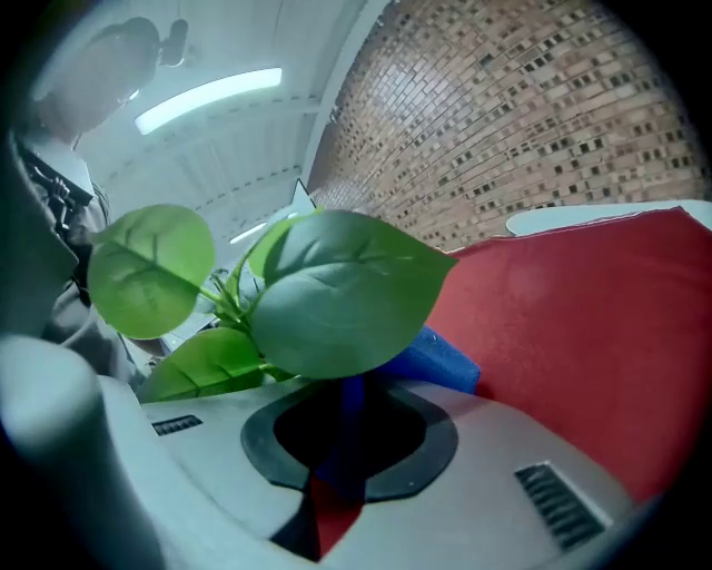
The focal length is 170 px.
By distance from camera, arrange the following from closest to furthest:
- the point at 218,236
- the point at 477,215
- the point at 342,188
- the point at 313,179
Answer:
the point at 477,215
the point at 342,188
the point at 313,179
the point at 218,236

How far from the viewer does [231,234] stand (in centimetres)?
434.5

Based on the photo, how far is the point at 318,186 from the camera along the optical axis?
9.838 ft

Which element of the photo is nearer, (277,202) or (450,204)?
(450,204)

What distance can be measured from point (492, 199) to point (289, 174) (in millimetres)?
4006

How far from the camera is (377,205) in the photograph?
2.07 meters

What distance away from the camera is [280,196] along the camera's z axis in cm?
420.2

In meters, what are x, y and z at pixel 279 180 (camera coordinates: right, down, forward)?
(-1.686, -2.498, 3.275)

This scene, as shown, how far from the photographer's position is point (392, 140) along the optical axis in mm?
1340

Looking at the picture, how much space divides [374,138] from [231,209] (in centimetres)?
371.8

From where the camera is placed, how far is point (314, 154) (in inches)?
97.37

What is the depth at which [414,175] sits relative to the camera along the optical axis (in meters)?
1.41

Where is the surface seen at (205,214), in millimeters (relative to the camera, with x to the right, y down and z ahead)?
(-3185, -1630, 2741)

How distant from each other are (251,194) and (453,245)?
3961mm

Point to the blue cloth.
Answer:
(447, 360)

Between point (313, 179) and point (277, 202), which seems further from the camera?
point (277, 202)

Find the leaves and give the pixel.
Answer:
(340, 293)

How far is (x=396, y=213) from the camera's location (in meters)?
1.89

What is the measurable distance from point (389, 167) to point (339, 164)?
1.00m
